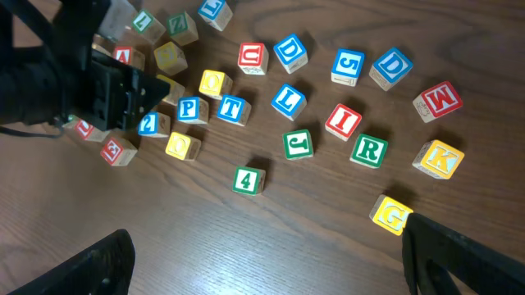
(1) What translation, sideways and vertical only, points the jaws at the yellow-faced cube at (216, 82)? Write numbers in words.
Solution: left by fifty-seven millimetres, then up by five millimetres
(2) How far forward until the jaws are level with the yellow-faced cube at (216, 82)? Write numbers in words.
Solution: two hundred sixty-nine millimetres
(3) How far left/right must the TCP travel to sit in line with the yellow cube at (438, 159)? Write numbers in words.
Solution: right by one hundred seventy-seven millimetres
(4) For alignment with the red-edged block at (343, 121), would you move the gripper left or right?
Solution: right
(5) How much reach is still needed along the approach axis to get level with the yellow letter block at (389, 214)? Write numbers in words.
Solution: one hundred forty-seven millimetres
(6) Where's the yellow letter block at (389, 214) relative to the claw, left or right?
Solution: right
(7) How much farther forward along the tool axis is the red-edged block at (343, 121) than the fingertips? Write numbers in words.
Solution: two hundred six millimetres
